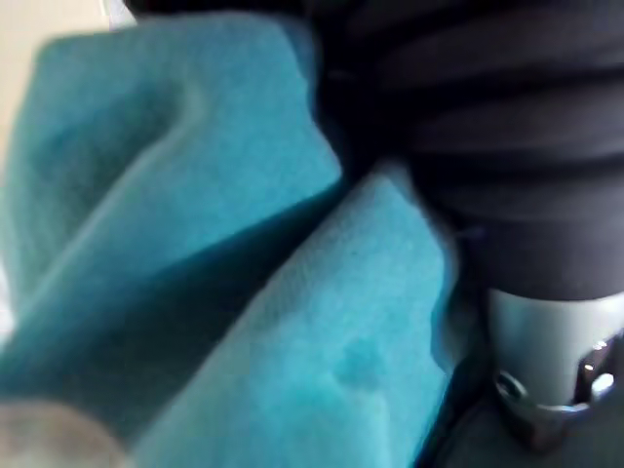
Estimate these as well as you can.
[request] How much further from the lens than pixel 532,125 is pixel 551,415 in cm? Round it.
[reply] Close to 2 cm.
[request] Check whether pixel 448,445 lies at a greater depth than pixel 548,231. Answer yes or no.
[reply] yes
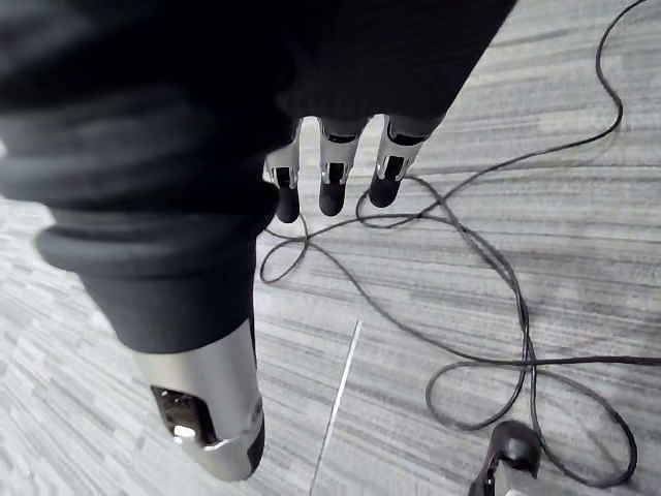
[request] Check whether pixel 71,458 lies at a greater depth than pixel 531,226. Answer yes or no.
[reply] yes
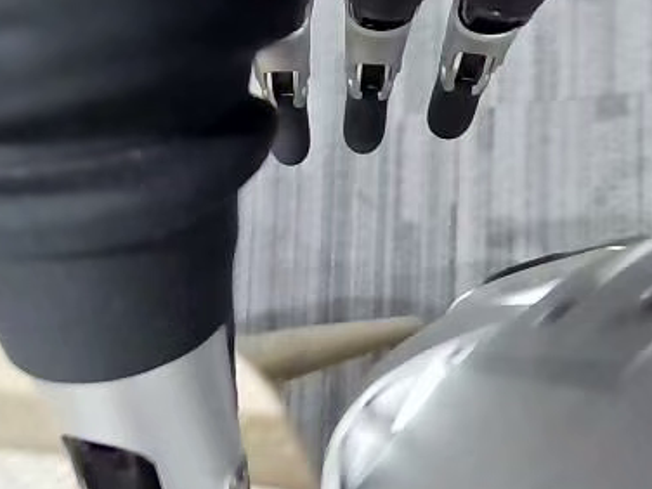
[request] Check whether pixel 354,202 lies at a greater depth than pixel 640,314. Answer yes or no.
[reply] yes
